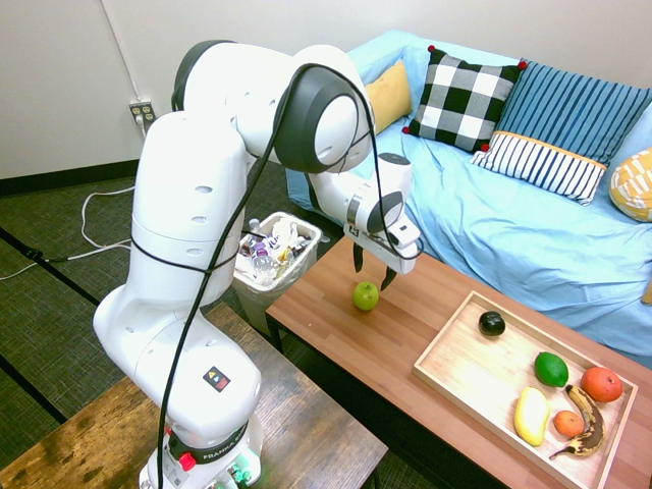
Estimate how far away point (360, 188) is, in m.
0.780
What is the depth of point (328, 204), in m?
0.810
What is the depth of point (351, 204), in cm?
77.8
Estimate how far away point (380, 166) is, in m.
0.801
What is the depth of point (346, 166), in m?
0.599
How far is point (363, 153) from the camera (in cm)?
58.4
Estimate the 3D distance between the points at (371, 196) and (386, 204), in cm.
3.3
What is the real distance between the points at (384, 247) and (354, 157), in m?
0.384
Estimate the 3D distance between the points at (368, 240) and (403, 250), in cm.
11.2
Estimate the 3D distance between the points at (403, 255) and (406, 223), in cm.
7.2
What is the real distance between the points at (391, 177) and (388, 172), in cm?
1.2
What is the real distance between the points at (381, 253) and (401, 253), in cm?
7.2
